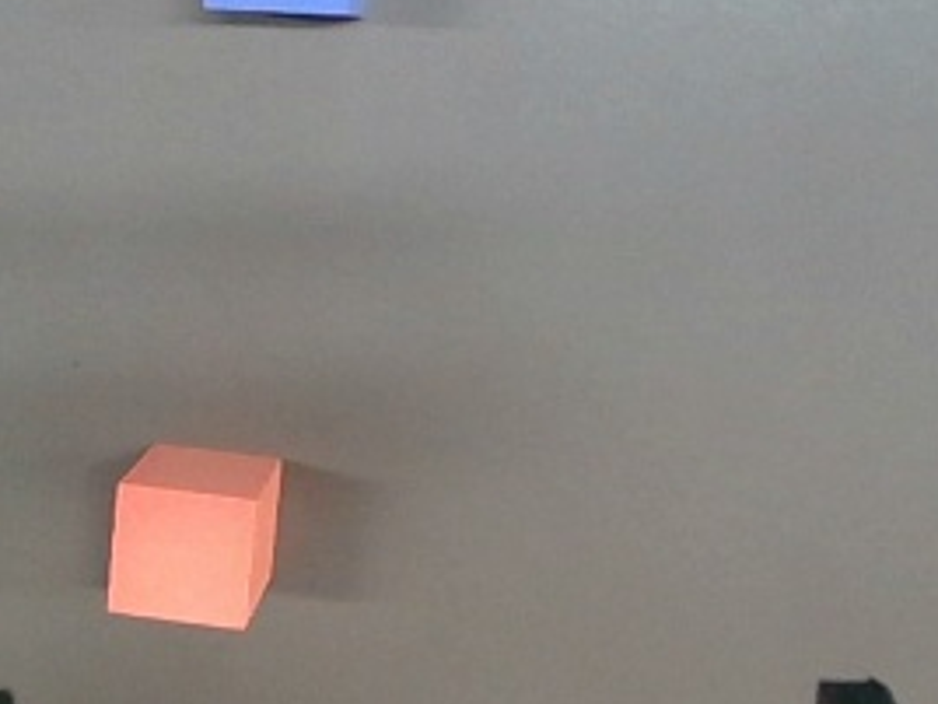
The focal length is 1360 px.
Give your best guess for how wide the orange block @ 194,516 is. 6.6 centimetres
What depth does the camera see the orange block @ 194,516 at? 58.2 centimetres
